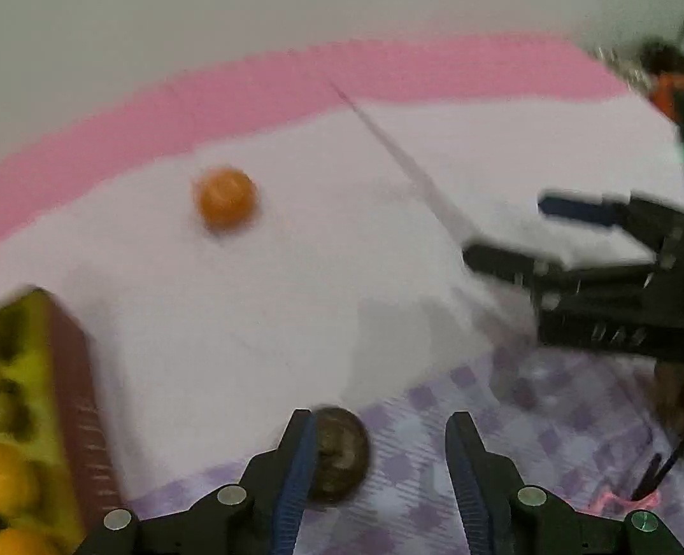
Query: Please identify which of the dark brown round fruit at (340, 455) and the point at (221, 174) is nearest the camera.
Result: The dark brown round fruit at (340, 455).
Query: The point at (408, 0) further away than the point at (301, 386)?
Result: Yes.
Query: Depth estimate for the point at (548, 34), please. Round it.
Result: 0.49 m.
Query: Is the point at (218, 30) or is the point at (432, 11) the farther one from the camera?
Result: The point at (432, 11).
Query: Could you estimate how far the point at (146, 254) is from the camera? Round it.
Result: 0.23 m.
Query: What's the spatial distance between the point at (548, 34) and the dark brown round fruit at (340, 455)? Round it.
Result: 0.68 m.
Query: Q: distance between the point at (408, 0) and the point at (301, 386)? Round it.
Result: 0.46 m.
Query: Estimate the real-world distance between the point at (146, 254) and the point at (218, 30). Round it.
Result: 0.28 m.
